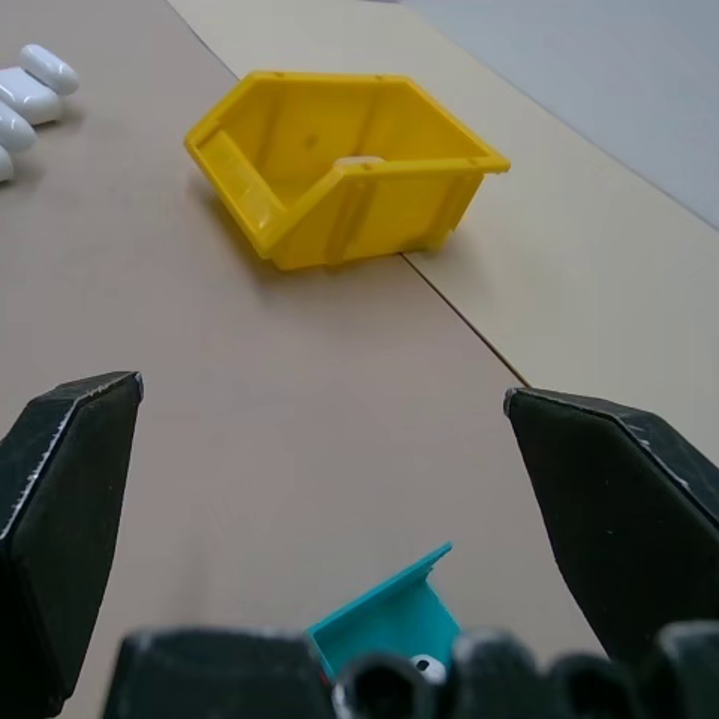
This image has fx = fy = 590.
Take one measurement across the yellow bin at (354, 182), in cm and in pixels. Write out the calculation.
True span ≈ 16.5 cm
Edges: (238, 83), (432, 250)
Span in pixels = √((432 - 238)² + (250 - 83)²) = 256 px
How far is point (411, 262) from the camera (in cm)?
38.8
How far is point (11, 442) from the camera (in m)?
0.067
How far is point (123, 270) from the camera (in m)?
0.311
